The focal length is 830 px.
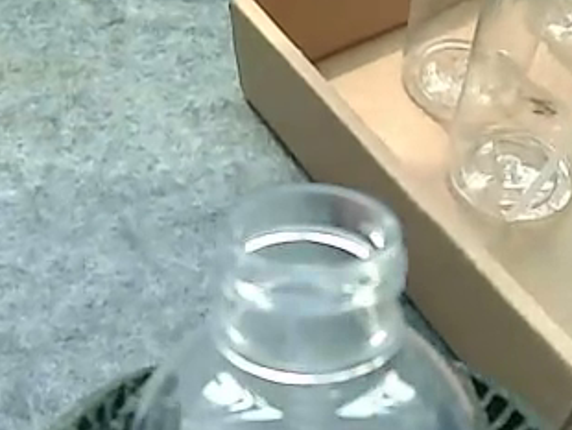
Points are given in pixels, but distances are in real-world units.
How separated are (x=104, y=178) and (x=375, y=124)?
8.9cm

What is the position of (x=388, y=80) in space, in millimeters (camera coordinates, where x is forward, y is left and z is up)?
(286, -35, 46)

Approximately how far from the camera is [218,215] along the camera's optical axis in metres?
0.252

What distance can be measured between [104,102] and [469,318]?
0.476ft

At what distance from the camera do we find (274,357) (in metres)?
0.100

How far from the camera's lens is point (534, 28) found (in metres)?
0.203

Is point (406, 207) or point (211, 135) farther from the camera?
point (211, 135)

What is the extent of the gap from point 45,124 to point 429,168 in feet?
0.413

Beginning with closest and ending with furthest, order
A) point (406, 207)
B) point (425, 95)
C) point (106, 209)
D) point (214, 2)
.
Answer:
point (406, 207)
point (106, 209)
point (425, 95)
point (214, 2)

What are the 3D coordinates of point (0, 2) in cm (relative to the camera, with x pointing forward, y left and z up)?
(31.2, 10.6, 7.9)

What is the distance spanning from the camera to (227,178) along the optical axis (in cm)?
26.1

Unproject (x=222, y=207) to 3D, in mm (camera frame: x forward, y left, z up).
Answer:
(253, 19, 2)

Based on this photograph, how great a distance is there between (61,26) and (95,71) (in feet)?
0.090

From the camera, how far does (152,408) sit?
0.107m

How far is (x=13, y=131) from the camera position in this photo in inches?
10.71

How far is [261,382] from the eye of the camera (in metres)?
0.100

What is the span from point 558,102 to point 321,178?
0.232 feet

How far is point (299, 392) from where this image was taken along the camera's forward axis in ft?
0.324

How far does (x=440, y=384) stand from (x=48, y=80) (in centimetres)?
21.8

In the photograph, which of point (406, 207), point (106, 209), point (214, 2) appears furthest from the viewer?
point (214, 2)

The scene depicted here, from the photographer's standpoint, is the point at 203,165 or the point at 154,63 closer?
the point at 203,165

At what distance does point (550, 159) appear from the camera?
23.3 centimetres

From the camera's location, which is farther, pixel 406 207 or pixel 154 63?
pixel 154 63
